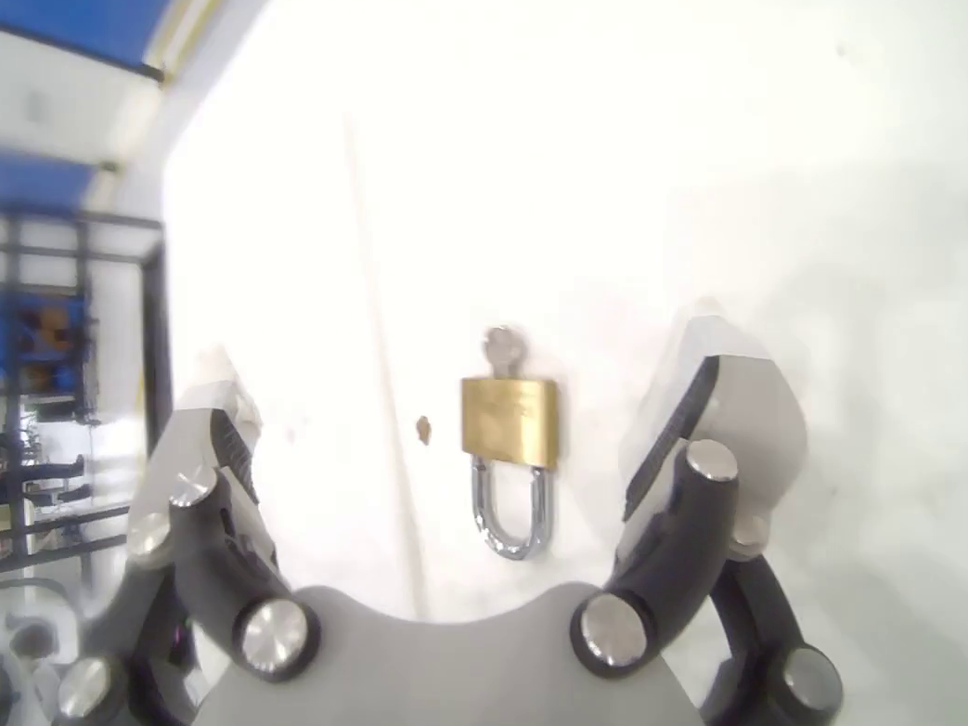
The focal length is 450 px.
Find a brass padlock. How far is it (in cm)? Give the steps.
Location: (509, 412)
Edges: (510, 330), (510, 558)
Span in pixels = 558 − 330 = 228 px
Real span ≈ 9.8 cm
Depth = focal length × real span ÷ span in pixels = 450 × 9.8 ÷ 228 = 19.3 cm
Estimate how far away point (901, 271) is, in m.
0.109
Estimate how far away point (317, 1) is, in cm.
29.9
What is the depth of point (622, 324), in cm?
15.8
